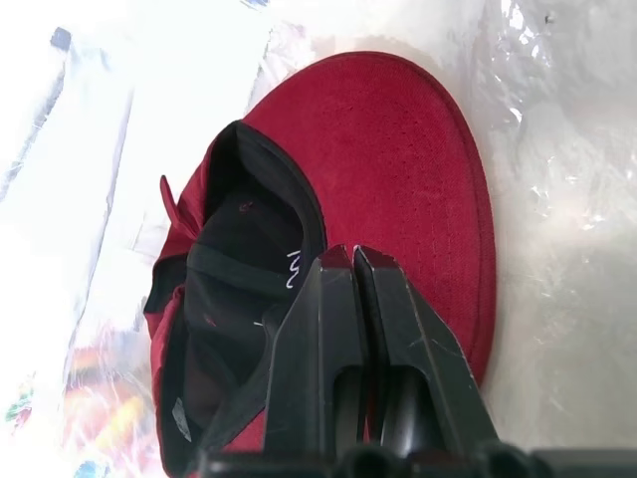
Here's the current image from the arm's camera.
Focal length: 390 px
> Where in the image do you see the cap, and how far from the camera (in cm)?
<398, 169>, 13 cm
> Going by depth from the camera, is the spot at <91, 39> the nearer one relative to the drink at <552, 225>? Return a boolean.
Not in this picture.
